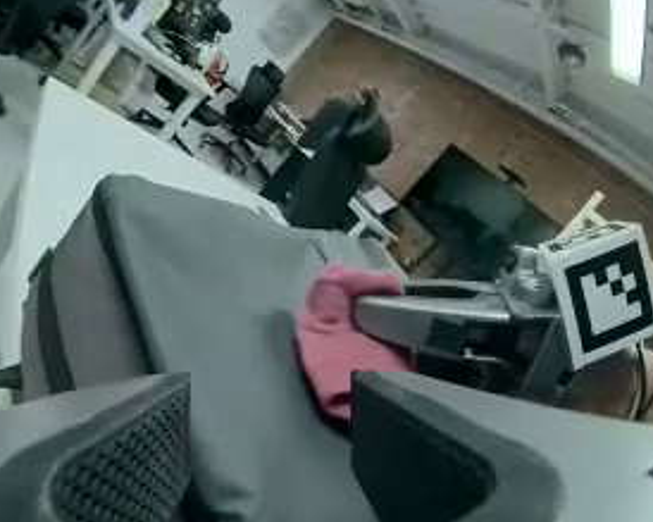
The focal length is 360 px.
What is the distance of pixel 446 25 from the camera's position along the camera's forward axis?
143.68 inches

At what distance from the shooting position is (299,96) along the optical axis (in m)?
4.887

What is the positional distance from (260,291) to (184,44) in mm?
1730

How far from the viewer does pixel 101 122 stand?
0.486 m

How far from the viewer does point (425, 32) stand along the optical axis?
405.6cm

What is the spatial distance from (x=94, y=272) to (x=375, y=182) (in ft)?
12.311

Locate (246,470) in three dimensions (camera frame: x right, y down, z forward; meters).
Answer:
(-0.028, 0.081, 0.130)

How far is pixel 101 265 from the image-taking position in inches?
6.99

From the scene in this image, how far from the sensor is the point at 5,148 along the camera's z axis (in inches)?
47.83

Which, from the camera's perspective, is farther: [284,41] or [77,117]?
[284,41]

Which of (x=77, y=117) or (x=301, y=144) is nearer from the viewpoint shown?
(x=77, y=117)

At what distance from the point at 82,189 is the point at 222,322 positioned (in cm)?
29.0

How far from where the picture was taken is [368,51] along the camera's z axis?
4438 mm

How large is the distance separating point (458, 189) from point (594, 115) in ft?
5.010

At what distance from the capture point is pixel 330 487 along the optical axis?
0.171 metres

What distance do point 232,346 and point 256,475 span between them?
7.5 centimetres

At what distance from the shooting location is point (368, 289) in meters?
0.261

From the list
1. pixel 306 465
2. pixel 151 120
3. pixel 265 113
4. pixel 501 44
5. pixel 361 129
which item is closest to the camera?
pixel 306 465

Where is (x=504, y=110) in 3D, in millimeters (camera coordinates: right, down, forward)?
(1833, -1446, 3324)

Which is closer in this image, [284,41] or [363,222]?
[363,222]

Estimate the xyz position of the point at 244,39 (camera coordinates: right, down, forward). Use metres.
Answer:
(-1.118, -3.162, 4.442)

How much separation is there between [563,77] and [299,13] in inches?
144.30

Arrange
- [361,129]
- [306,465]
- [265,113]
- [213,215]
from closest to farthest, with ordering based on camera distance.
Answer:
[306,465] < [213,215] < [361,129] < [265,113]
